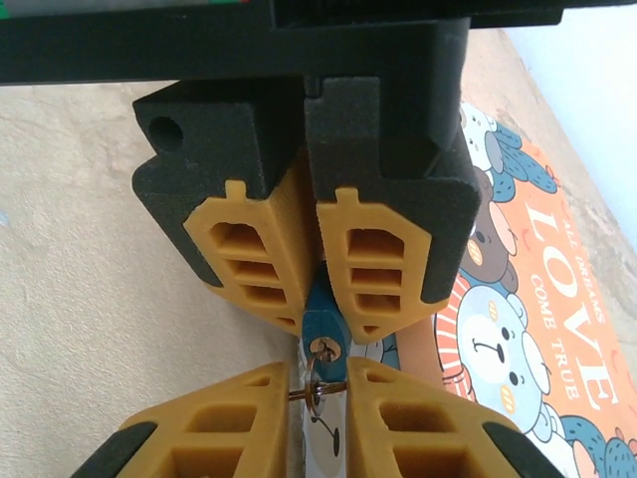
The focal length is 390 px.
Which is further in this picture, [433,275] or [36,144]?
[36,144]

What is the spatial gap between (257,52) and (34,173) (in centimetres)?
13.0

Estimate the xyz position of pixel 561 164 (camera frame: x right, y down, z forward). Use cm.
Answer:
(27.4, -8.0, 43.4)

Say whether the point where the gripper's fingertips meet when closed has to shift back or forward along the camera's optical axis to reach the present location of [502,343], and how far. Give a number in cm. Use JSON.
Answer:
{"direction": "forward", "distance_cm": 3.3}

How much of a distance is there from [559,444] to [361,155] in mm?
125

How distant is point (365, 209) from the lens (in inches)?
2.47

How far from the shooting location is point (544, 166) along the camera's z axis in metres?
0.205

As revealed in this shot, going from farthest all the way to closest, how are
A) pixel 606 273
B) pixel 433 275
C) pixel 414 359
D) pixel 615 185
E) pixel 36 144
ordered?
1. pixel 615 185
2. pixel 606 273
3. pixel 36 144
4. pixel 414 359
5. pixel 433 275

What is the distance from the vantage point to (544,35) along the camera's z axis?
56.9 cm

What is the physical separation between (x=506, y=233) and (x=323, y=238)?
0.112m

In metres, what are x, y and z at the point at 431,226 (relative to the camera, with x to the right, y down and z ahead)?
(0.019, -0.002, 0.064)

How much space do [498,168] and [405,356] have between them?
10.2 centimetres

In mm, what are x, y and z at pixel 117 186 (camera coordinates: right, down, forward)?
(-78, -20, 153)

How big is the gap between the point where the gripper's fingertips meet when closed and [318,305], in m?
0.017

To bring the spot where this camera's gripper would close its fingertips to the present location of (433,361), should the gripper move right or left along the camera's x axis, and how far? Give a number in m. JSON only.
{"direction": "right", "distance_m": 0.032}

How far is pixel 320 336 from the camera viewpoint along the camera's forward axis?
97 mm

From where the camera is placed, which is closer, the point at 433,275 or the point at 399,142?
the point at 399,142

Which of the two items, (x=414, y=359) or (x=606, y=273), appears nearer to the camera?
(x=414, y=359)

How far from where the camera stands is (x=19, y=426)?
0.111 metres

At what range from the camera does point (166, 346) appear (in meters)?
0.141

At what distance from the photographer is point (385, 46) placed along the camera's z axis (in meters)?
0.045

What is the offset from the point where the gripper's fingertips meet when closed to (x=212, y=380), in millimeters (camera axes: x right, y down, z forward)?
(-39, 19, 51)

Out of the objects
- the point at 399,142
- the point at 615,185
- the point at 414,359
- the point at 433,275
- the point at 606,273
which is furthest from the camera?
the point at 615,185

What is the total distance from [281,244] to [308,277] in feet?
0.069

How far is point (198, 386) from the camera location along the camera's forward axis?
0.141 metres

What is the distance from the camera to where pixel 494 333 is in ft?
0.414

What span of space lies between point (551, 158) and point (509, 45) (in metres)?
0.176
